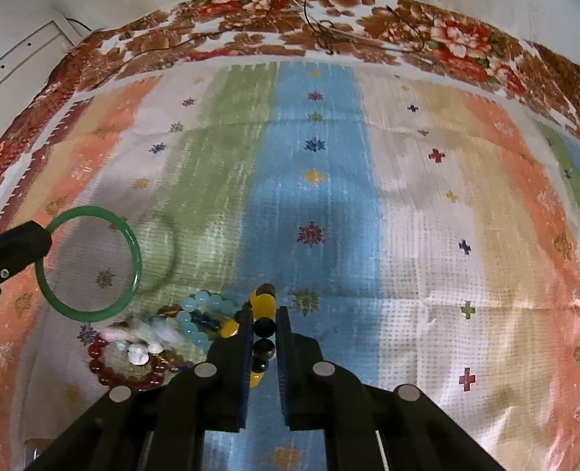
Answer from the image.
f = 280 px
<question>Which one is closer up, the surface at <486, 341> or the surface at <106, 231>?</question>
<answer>The surface at <486, 341></answer>
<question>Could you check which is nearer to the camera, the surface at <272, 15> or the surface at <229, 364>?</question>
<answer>The surface at <229, 364></answer>
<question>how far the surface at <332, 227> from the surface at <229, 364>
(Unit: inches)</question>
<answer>6.7 in</answer>
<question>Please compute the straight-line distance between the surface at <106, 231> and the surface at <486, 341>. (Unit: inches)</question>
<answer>14.9 in</answer>
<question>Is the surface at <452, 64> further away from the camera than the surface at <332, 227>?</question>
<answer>Yes</answer>
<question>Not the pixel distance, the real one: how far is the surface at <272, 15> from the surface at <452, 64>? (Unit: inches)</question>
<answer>17.8 in</answer>
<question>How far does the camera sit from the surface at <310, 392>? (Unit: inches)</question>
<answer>2.8 in</answer>
